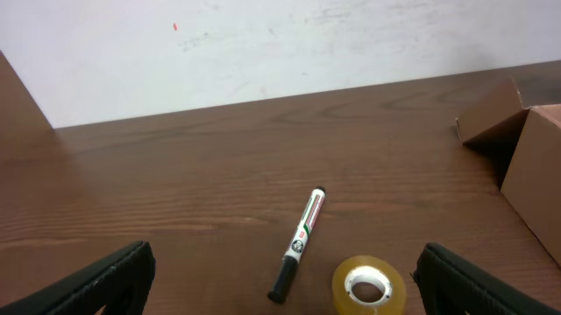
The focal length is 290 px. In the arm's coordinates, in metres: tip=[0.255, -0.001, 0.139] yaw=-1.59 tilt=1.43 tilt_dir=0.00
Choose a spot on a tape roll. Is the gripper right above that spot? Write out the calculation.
Tape roll: pixel (363, 269)
Going straight down, the gripper lands: below the picture
Offset right in the picture ~ 0.048 m
Offset up in the picture ~ 0.081 m
Picture right, in the arm's axes = (cos(yaw), sin(yaw)) = (cos(-1.59), sin(-1.59)) = (-0.019, -1.000)
Picture up, in the arm's axes = (-sin(yaw), cos(yaw)) = (1.000, -0.019)
Move = offset right * picture right + offset up * picture up = 0.048 * (-0.019, -1.000) + 0.081 * (1.000, -0.019) = (0.080, -0.050) m
Target = tip + move = (0.255, -0.001) + (0.080, -0.050) = (0.335, -0.051) m
Length of the move = sqrt(0.080**2 + (-0.050)**2) = 0.094 m
Lined up (within 0.02 m)? 0.094 >= 0.02, so no
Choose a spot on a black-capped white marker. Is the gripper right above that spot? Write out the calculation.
Black-capped white marker: pixel (291, 259)
Going straight down, the gripper lands: below the picture
Offset right in the picture ~ -0.011 m
Offset up in the picture ~ 0.102 m
Picture right, in the arm's axes = (cos(yaw), sin(yaw)) = (cos(-1.59), sin(-1.59)) = (-0.019, -1.000)
Picture up, in the arm's axes = (-sin(yaw), cos(yaw)) = (1.000, -0.019)
Move = offset right * picture right + offset up * picture up = -0.011 * (-0.019, -1.000) + 0.102 * (1.000, -0.019) = (0.102, 0.009) m
Target = tip + move = (0.255, -0.001) + (0.102, 0.009) = (0.357, 0.008) m
Length of the move = sqrt(0.102**2 + 0.009**2) = 0.102 m
Lined up (within 0.02 m)? 0.102 >= 0.02, so no
